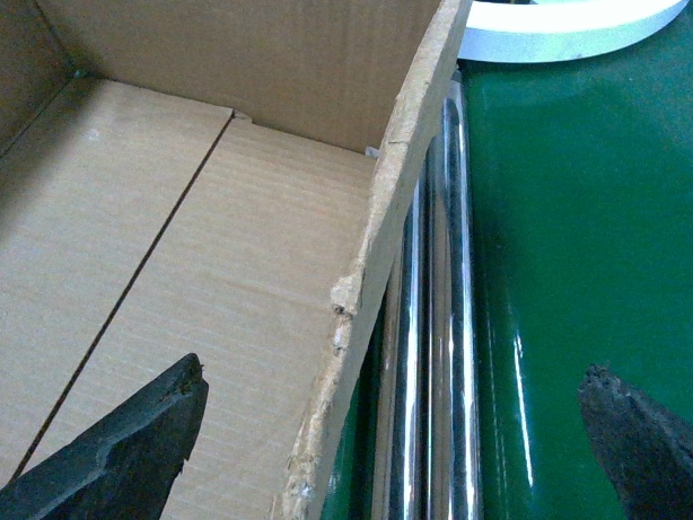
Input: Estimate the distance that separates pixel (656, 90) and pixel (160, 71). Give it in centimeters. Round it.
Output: Roughly 43 centimeters in a straight line.
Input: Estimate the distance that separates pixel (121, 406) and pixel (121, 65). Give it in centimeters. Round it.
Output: ~35 centimeters
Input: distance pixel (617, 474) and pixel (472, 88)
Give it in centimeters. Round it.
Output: Approximately 35 centimeters.
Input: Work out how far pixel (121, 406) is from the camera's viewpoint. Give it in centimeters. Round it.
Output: It's 8 centimeters away.
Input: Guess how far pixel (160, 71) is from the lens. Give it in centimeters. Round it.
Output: 34 centimeters.
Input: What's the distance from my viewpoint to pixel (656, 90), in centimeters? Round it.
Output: 41 centimeters, roughly.
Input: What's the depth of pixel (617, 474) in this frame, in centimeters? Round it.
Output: Its depth is about 9 centimeters.
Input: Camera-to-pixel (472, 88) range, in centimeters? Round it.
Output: I'd say 38 centimeters.
